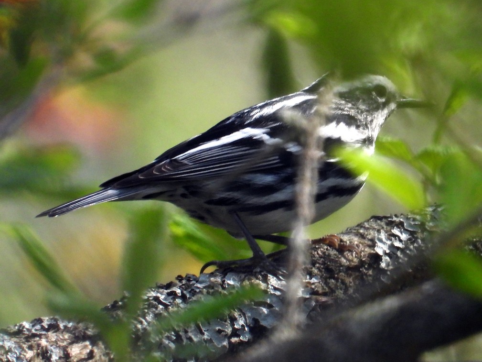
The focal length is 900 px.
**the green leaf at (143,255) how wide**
1.0 centimetres.

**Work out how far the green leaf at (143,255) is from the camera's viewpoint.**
24.4 centimetres.

